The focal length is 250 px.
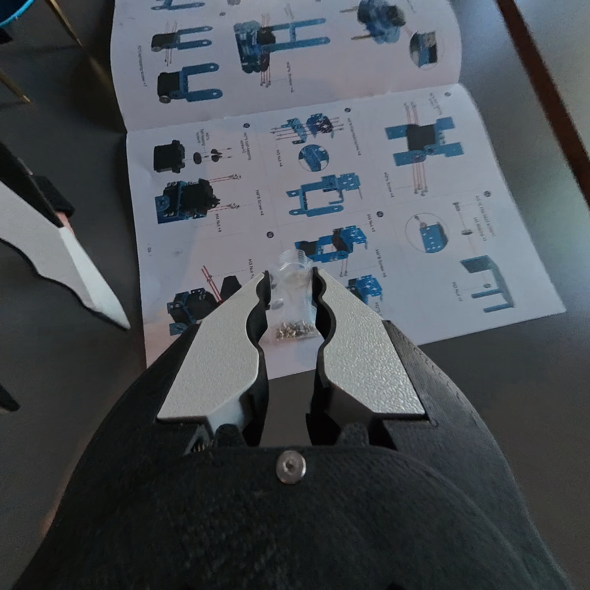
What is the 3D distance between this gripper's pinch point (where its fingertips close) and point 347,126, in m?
0.14

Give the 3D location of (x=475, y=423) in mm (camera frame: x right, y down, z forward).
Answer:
(45, 32, 62)

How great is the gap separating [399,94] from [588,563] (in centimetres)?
34.3

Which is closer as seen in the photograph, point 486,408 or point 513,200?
point 486,408

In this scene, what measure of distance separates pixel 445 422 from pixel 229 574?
5.4 cm

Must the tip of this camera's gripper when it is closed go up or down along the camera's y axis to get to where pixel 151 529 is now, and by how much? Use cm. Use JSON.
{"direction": "down", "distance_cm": 5.3}

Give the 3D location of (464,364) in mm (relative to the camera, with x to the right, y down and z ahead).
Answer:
(113, 46, 166)

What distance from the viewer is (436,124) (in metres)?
0.21

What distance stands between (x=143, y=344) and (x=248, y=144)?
16.9 centimetres

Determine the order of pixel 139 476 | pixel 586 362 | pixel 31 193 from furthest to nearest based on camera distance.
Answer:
pixel 586 362 → pixel 31 193 → pixel 139 476

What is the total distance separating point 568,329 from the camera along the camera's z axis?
173 millimetres

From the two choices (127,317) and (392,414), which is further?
(127,317)

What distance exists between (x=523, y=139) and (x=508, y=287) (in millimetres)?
135

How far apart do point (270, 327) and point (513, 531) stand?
134 mm

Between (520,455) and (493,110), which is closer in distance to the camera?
(520,455)

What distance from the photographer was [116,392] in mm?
156

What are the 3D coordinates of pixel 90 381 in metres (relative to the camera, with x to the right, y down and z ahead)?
(-0.130, 0.055, 0.158)

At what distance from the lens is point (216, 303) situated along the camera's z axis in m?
0.17

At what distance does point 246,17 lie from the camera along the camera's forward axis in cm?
21.2

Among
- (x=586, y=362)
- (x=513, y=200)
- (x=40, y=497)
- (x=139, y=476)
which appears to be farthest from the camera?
(x=513, y=200)

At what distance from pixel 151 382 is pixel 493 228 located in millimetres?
239

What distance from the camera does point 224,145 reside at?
19.7cm

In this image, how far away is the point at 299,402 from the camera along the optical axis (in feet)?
0.52

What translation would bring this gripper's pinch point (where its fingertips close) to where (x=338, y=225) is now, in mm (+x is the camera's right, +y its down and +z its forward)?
(34, -39, 33)

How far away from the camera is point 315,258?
180 millimetres

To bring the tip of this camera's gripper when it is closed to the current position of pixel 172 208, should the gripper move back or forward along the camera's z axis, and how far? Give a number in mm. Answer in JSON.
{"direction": "forward", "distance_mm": 32}

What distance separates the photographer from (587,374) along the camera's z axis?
0.17 meters
